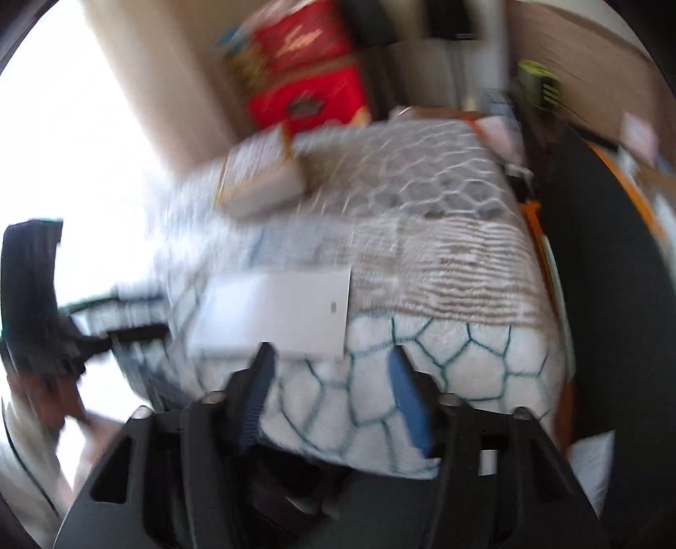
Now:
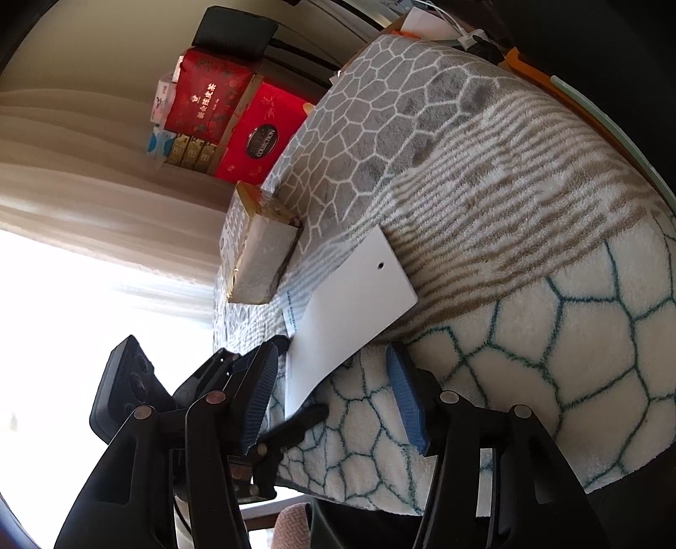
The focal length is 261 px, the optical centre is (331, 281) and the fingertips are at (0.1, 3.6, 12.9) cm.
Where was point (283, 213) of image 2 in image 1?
[302, 174]
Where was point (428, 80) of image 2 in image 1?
[470, 178]
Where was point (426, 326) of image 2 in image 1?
[377, 309]
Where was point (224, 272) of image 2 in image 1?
[222, 180]
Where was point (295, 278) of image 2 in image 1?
[280, 227]
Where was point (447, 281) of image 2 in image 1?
[404, 291]
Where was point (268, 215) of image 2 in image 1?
[293, 168]
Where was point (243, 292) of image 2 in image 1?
[229, 203]
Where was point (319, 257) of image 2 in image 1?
[311, 227]
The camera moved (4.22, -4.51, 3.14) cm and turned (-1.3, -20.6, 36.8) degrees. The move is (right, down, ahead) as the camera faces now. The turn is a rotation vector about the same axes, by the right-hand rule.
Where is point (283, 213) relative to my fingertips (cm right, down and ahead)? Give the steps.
Same point in image 1: (302, 174)
Lens distortion: too large to triangulate
Depth by eye ≈ 23.8 cm
Right of the camera ≈ -4.6 cm
Down from the camera ≈ -6.3 cm
Offset = (right, down, depth) - fingertips = (-4.6, -6.3, 23.8) - (0.1, 3.6, 12.9) = (-4.7, -9.9, 10.9) cm
Would closing now pinch that exact spot? no
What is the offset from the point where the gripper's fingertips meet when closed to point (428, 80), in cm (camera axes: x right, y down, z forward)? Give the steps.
Same point in image 1: (470, 178)
Lens distortion: too large to triangulate
Depth by eye ≈ 13.7 cm
Right of the camera ≈ 7.0 cm
Down from the camera ≈ -14.5 cm
Offset = (right, down, depth) - fingertips = (7.0, -14.5, 13.7) - (0.1, 3.6, 12.9) = (6.9, -18.1, 0.8) cm
Would closing now pinch that exact spot? no
